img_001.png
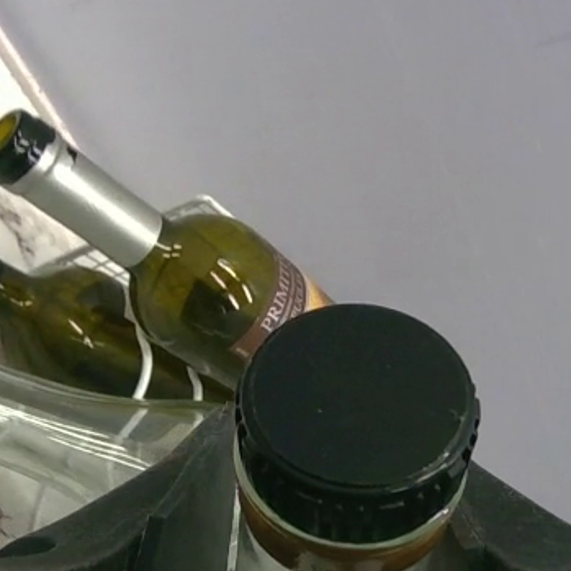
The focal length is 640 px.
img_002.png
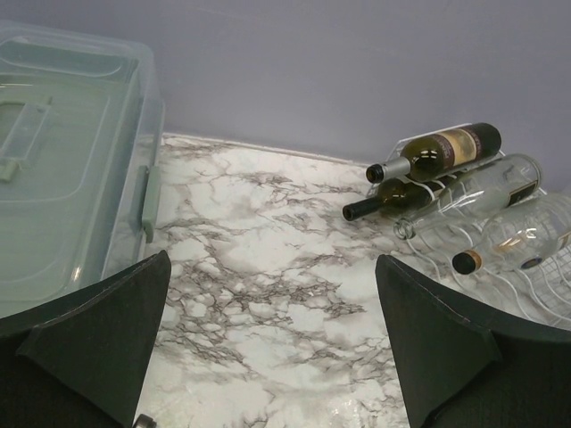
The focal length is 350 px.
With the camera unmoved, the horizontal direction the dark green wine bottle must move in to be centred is left.
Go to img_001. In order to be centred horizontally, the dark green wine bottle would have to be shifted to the right.
